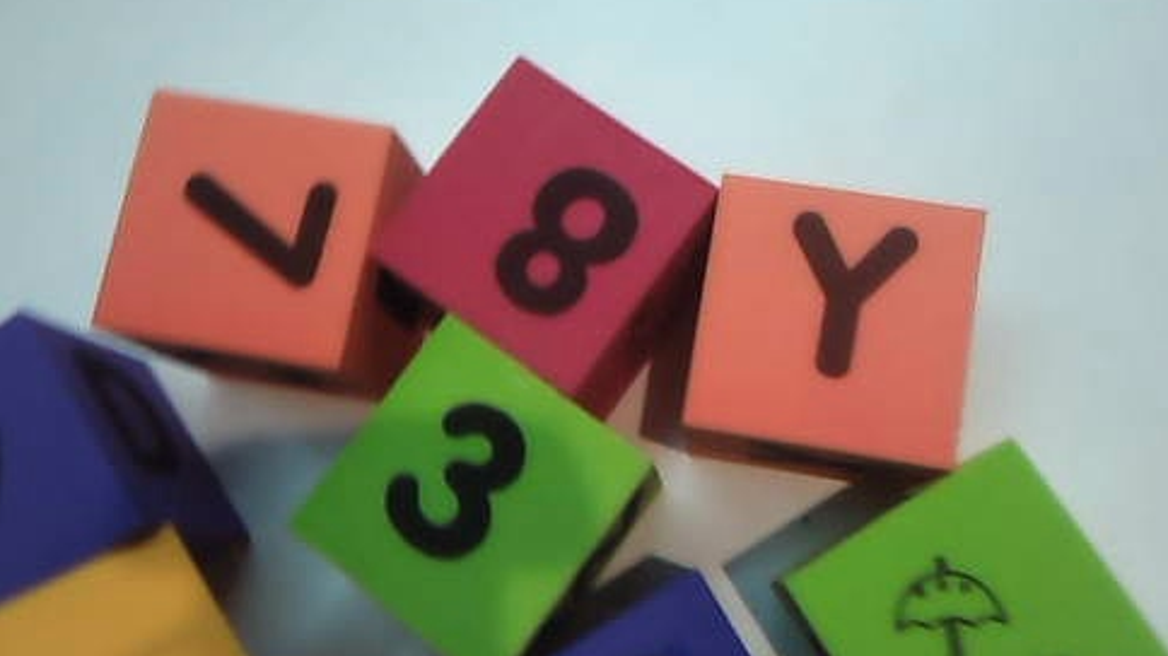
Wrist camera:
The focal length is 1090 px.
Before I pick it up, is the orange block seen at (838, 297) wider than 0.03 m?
Yes
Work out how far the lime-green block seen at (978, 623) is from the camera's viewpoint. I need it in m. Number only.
0.193
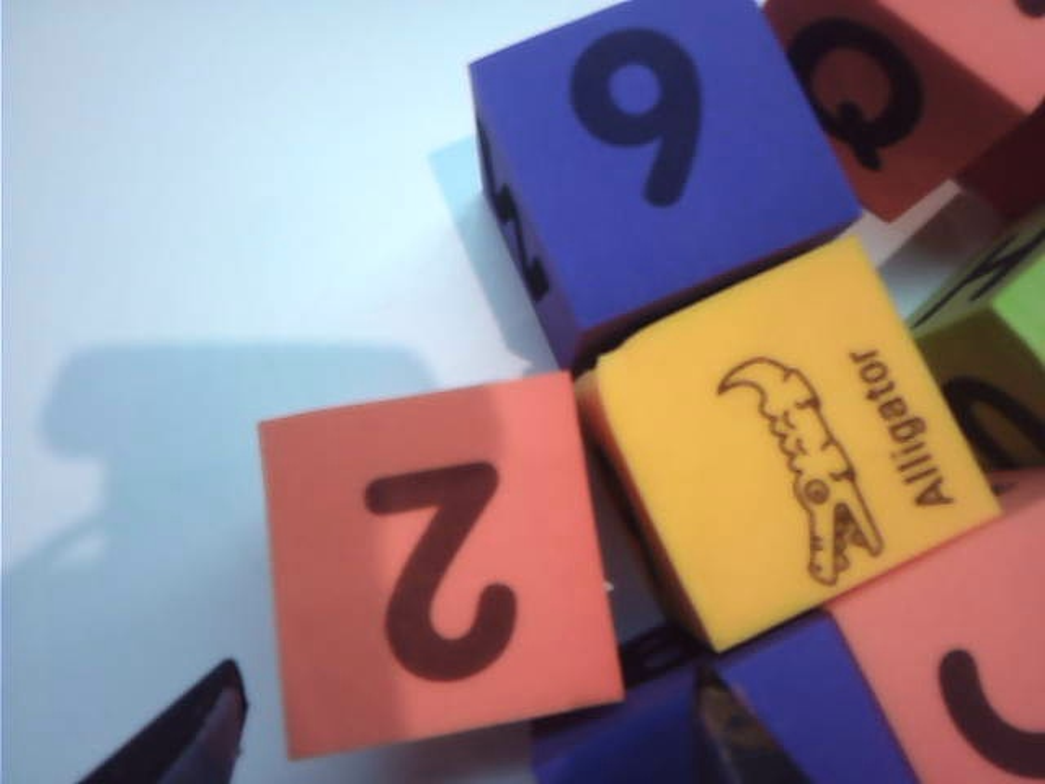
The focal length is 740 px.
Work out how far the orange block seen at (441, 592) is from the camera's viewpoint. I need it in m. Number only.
0.112
